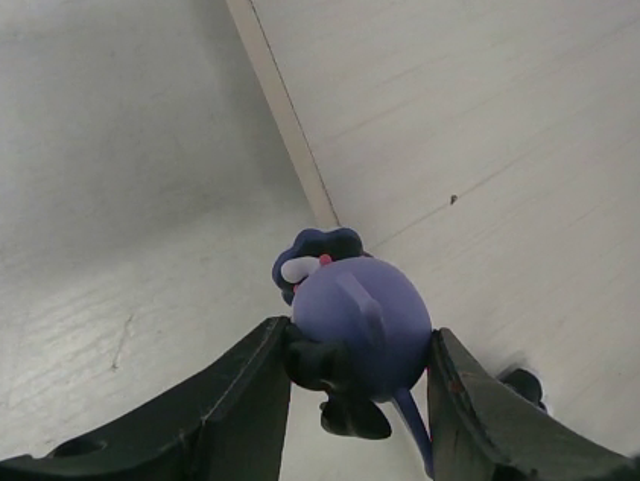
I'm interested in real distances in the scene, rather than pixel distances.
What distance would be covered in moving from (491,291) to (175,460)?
0.525 ft

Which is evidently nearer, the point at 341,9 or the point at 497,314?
the point at 341,9

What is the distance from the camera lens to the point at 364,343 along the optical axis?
0.13m

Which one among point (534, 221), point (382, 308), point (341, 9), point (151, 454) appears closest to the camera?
point (151, 454)

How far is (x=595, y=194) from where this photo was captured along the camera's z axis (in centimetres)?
22.2

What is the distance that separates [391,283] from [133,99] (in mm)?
117

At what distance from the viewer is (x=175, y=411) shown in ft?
0.29

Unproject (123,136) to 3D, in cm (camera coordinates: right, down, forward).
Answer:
(-6.4, -3.4, 20.6)

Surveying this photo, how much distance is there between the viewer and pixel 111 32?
0.649 ft

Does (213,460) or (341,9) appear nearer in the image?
(213,460)

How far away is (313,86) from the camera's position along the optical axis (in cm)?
16.2

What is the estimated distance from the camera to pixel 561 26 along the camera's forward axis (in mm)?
197

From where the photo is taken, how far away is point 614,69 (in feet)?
0.70

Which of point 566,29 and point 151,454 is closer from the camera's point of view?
point 151,454

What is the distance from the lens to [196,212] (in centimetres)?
22.2

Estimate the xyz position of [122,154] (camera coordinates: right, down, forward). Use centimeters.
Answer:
(-6.5, -2.8, 20.7)

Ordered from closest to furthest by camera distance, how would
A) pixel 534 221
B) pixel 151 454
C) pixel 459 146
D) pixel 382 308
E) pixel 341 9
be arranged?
1. pixel 151 454
2. pixel 382 308
3. pixel 341 9
4. pixel 459 146
5. pixel 534 221

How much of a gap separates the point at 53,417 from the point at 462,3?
0.632 feet

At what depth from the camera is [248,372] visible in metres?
0.11

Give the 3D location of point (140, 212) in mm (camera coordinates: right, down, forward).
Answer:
(-61, -9, 213)

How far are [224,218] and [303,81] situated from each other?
0.08m

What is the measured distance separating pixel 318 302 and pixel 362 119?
0.196ft
